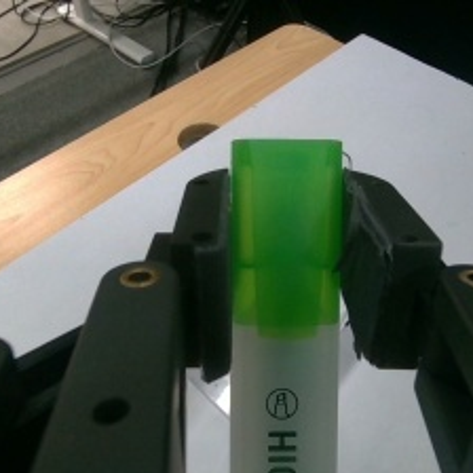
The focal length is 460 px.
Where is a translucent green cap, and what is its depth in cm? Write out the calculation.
Position in the image: (286, 172)
Edges: (287, 140), (287, 336)
Size in pixels = 336 - 140 = 196 px
Physical size ~ 4.4 cm
Distance = focal length * physical size / size in pixels = 460 * 4.4 / 196 = 10.3 cm
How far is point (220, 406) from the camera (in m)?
0.269
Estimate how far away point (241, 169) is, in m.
0.102
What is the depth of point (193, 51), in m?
1.721
